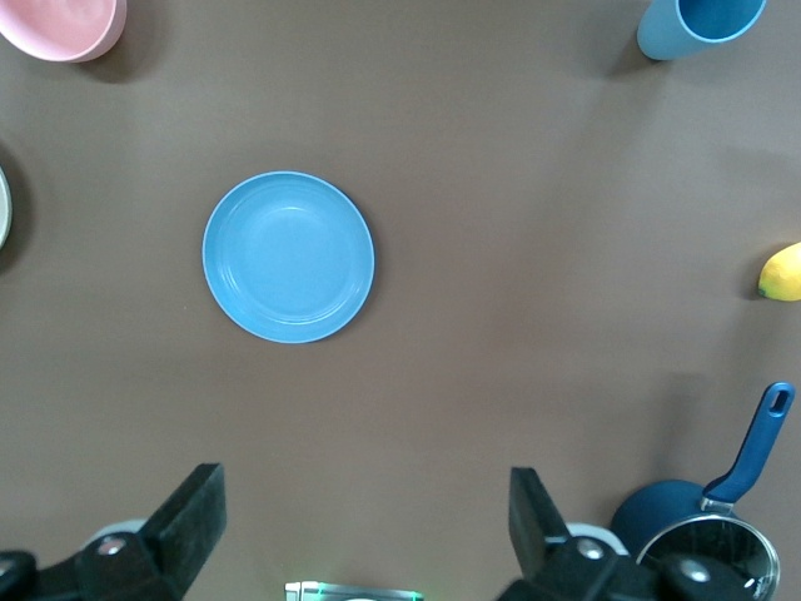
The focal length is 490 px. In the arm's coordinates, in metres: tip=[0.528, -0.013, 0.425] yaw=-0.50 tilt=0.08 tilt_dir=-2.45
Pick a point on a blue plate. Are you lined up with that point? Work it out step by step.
Blue plate: at (288, 244)
Spot straight below the gripper: (401, 284)
Offset right in the image: about -0.133 m
Offset up in the image: about 0.049 m
Image right, in the arm's axes = (cos(yaw), sin(yaw)) = (cos(-0.50), sin(-0.50)) = (0.878, -0.479)
Image up, in the arm's axes = (-sin(yaw), cos(yaw)) = (0.479, 0.878)
Move = offset right * image right + offset up * image up = -0.133 * (0.878, -0.479) + 0.049 * (0.479, 0.878) = (-0.093, 0.107) m
Target = tip + move = (0.528, -0.013) + (-0.093, 0.107) = (0.435, 0.094) m
Distance to move = sqrt((-0.093)^2 + 0.107^2) = 0.142 m
Lined up (within 0.02 m)? 0.142 >= 0.02, so no
